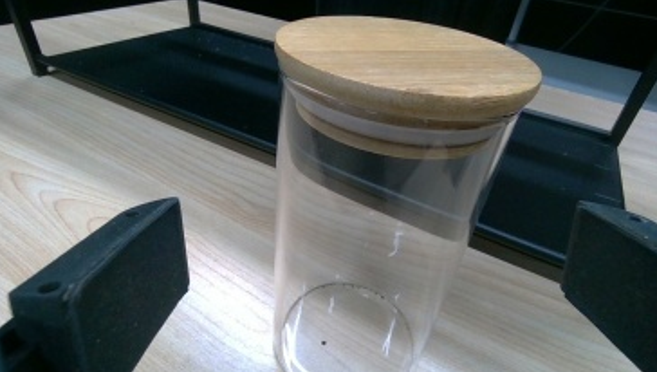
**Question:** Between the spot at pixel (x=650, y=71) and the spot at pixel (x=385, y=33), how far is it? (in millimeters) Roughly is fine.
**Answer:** Measured in 3D, the distance from the spot at pixel (x=385, y=33) to the spot at pixel (x=650, y=71) is 304 mm.

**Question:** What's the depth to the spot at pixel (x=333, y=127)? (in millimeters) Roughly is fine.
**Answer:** The spot at pixel (x=333, y=127) has a depth from the camera of 88 mm.

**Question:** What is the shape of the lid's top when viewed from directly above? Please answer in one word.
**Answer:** Round

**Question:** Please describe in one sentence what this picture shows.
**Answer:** A clear, empty-looking jar with a wooden lid stands on a light wood-grain surface between two black gripper jaws, with a black rack-like structure behind it.

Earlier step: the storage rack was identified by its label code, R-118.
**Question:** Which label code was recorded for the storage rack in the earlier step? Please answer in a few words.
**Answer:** Label code R-118

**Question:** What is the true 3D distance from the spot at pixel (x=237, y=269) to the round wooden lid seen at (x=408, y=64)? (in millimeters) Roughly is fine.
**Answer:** The distance from the spot at pixel (x=237, y=269) to the round wooden lid seen at (x=408, y=64) is 148 mm.

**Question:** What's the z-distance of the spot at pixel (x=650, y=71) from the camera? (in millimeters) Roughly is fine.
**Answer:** The camera is separated from the spot at pixel (x=650, y=71) by 296 mm.

